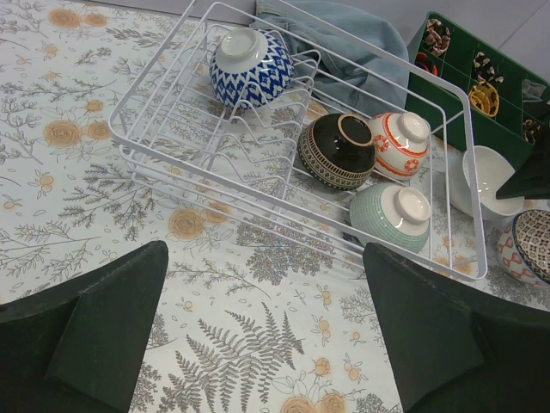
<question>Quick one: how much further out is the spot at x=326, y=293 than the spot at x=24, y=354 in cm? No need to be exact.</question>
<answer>35cm</answer>
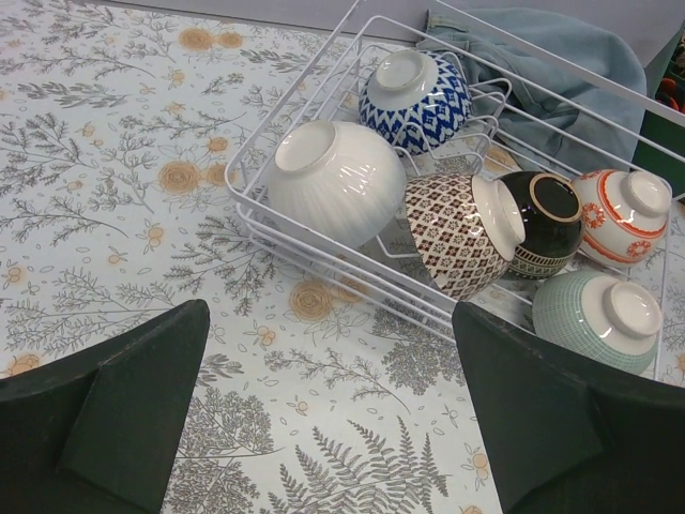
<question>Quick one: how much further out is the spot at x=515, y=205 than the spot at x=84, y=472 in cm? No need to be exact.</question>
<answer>26cm</answer>
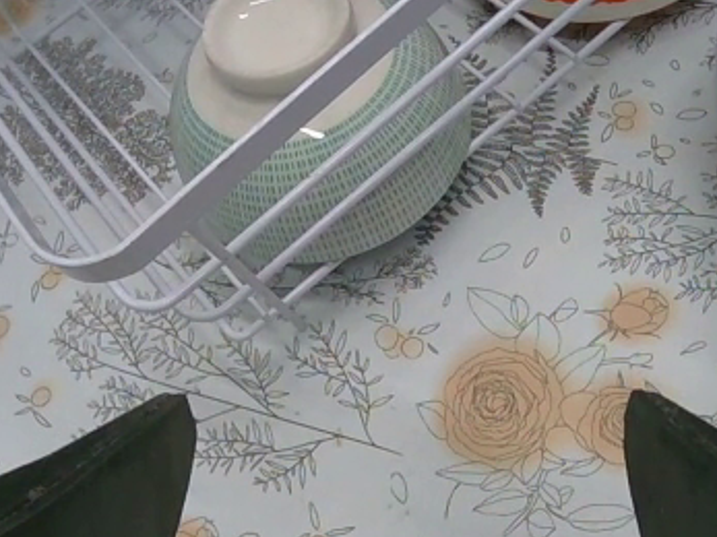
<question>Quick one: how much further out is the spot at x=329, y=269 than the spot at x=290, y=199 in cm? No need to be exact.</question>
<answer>5cm</answer>
